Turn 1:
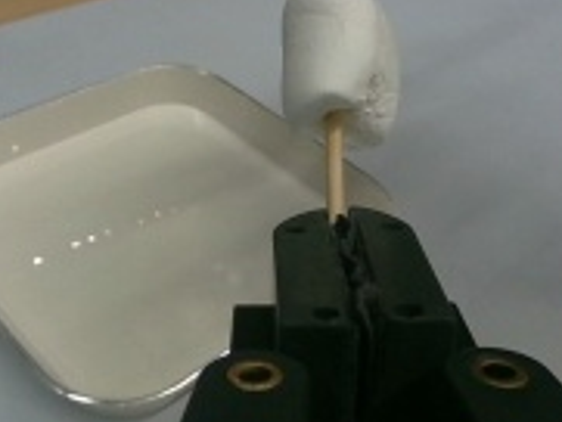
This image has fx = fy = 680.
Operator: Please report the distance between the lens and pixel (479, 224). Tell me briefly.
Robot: That's 294 mm.
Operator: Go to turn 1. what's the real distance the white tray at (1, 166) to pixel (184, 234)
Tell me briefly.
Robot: That's roughly 87 mm.
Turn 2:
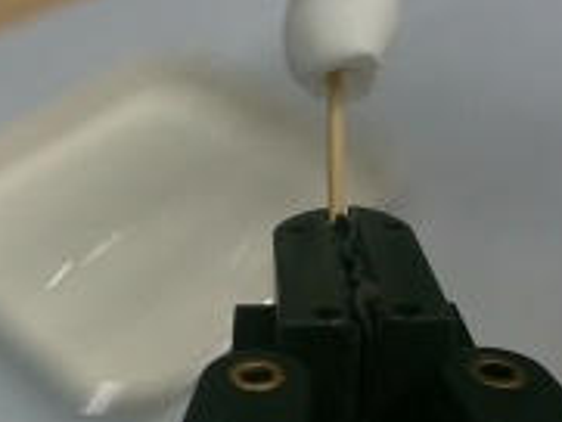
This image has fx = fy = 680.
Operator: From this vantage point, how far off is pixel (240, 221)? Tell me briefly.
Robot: I'd say 266 mm.
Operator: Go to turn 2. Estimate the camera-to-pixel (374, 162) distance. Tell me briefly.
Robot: Roughly 272 mm from the viewpoint.
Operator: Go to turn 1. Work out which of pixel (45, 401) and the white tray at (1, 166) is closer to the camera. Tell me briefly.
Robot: Pixel (45, 401) is closer to the camera.
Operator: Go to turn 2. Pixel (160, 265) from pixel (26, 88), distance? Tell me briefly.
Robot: roughly 148 mm
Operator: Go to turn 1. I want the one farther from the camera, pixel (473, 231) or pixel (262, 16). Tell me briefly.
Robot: Looks like pixel (262, 16).
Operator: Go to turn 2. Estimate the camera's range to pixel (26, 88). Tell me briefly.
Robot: About 340 mm from the camera.
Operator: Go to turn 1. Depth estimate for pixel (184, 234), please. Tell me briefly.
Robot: Pixel (184, 234) sits about 269 mm away.
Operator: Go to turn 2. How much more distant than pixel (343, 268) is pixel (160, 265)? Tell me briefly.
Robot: Just about 157 mm.
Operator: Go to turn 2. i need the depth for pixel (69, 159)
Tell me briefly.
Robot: Its depth is about 295 mm.
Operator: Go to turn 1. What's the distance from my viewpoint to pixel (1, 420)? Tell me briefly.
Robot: Around 203 mm.
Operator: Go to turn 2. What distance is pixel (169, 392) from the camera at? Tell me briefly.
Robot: About 200 mm from the camera.
